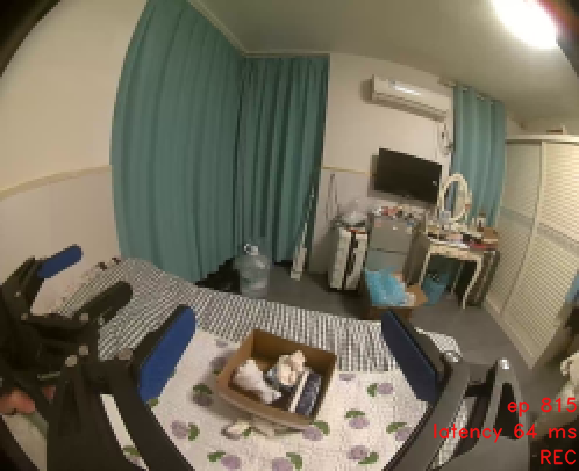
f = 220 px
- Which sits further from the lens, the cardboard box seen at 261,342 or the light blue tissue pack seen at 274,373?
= cardboard box
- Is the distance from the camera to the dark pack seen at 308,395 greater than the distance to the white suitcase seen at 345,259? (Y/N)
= N.
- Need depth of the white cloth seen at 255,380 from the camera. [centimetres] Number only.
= 44.0
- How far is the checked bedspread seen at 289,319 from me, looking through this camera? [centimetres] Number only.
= 71.8
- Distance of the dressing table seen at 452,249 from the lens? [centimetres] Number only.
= 171.0
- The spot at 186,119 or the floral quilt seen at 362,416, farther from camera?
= spot at 186,119
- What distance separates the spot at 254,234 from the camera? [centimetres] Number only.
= 254.7
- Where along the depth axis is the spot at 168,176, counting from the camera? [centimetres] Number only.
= 130.7
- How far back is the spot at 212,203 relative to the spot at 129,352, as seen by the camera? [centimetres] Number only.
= 190.0
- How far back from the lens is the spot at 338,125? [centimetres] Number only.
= 201.1
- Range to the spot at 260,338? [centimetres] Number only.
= 53.2
